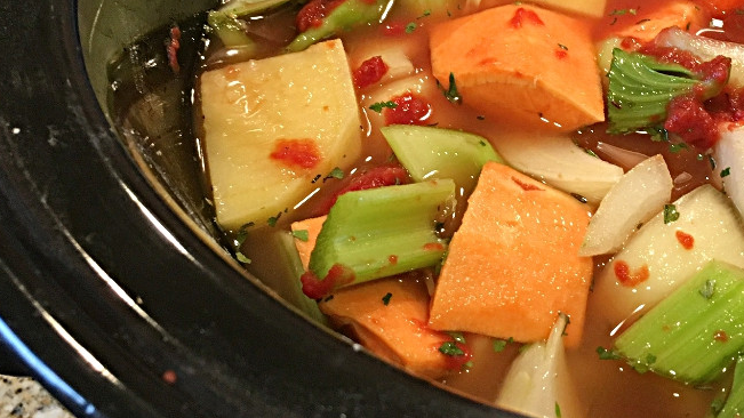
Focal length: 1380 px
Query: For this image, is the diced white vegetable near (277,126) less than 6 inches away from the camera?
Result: no
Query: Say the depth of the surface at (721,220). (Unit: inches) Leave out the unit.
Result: 10.1
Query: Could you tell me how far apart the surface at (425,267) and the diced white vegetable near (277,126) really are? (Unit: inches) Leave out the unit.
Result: 1.7
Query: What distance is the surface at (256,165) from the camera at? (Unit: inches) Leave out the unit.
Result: 10.5
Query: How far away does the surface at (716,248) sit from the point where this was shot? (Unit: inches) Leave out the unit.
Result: 10.0
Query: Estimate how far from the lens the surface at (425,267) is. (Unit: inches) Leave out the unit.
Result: 9.9
